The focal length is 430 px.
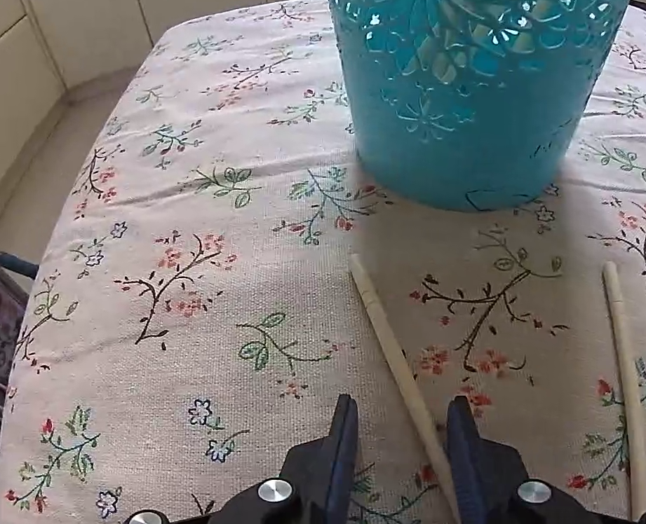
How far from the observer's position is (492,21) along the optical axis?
100mm

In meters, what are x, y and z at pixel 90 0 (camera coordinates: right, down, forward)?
(-0.720, -0.774, 0.965)

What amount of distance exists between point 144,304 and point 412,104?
12.5 cm

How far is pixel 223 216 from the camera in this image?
0.187m

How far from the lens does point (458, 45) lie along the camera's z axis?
0.362 ft

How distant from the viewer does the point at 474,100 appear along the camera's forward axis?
0.411 feet

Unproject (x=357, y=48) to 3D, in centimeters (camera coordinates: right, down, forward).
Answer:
(0.9, -7.4, 13.7)

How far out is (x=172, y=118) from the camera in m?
0.243

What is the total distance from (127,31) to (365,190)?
1279mm

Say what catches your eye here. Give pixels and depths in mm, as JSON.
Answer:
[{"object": "teal cut-out basket", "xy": [468, 54], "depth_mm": 112}, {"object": "floral tablecloth", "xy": [187, 335], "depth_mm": 151}]

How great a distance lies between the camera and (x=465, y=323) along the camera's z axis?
140 mm

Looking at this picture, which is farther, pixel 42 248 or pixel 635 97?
pixel 42 248

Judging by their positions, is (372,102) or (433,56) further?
(372,102)

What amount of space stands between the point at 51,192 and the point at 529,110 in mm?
1194

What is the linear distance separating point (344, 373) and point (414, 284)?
0.042 meters

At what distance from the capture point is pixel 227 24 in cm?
33.0

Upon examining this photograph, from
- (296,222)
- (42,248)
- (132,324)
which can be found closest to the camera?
(132,324)

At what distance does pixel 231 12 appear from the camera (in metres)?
0.347
